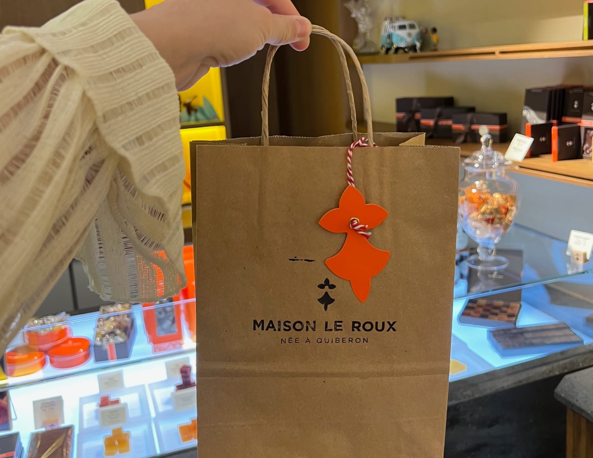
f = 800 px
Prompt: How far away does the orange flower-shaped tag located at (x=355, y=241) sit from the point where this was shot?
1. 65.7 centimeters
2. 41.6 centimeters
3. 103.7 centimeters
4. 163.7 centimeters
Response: 1.

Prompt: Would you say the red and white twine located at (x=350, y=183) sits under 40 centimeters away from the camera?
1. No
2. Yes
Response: 1.

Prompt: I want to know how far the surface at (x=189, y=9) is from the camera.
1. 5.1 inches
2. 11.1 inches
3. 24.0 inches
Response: 3.

